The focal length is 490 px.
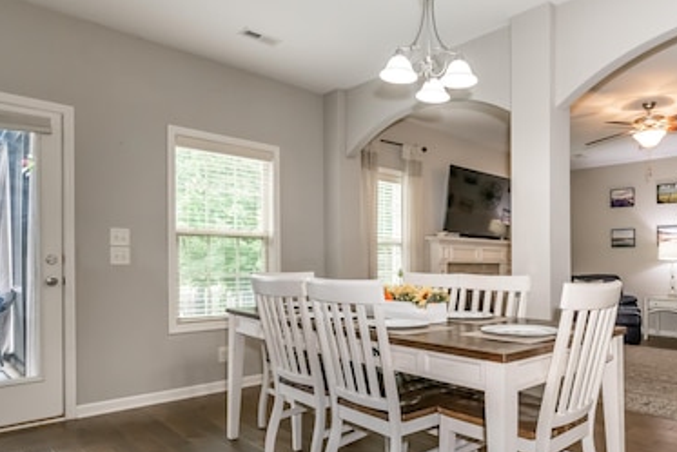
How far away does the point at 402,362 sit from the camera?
1.83 meters

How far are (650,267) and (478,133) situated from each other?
11.8ft

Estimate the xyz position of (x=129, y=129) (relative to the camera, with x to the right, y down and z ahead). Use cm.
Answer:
(-150, -67, 392)

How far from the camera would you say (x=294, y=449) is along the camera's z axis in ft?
8.89

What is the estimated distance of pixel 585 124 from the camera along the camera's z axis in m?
5.50

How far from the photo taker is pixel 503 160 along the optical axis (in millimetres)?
6915

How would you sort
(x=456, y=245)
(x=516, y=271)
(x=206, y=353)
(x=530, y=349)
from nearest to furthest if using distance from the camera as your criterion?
1. (x=530, y=349)
2. (x=516, y=271)
3. (x=206, y=353)
4. (x=456, y=245)

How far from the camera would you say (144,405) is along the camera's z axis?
12.2ft

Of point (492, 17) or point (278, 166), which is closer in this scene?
point (492, 17)

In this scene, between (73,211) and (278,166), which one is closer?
(73,211)

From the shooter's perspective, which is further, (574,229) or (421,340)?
(574,229)

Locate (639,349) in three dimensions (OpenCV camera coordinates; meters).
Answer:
(3.73, 1.52, 5.49)

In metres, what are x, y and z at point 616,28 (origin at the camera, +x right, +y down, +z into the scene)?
(1.64, -1.15, 2.84)

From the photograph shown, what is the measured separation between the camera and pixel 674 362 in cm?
472

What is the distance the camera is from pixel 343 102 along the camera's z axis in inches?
192

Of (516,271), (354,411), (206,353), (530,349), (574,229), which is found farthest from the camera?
(574,229)

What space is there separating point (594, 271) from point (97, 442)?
24.3ft

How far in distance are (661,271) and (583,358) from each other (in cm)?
650

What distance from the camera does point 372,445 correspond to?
2.77 meters

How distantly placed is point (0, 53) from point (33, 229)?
1101 millimetres

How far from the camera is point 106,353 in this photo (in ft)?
12.0

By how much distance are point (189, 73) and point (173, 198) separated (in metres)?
1.02

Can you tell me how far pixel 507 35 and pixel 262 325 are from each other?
2.58 metres
